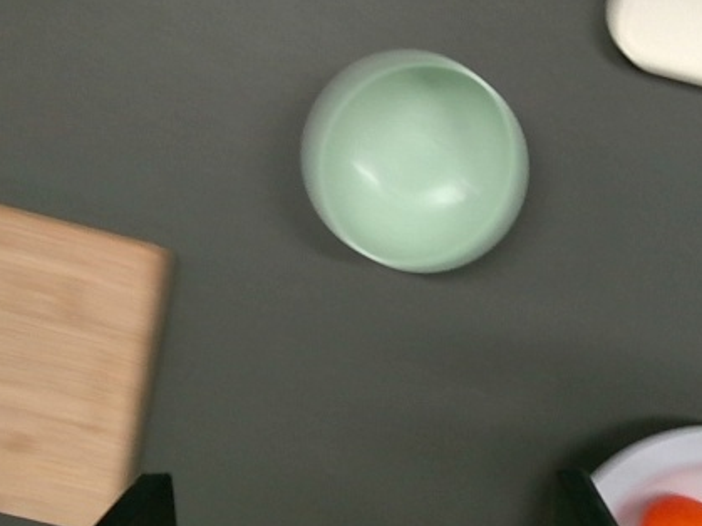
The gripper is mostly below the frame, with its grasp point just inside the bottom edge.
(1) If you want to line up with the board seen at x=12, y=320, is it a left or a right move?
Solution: left
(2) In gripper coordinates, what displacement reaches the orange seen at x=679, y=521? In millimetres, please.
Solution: right by 213 mm, then down by 154 mm, then forward by 305 mm
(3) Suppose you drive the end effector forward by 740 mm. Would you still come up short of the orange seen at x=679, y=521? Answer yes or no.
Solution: no
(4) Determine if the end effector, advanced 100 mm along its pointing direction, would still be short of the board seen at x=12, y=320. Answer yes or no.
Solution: yes
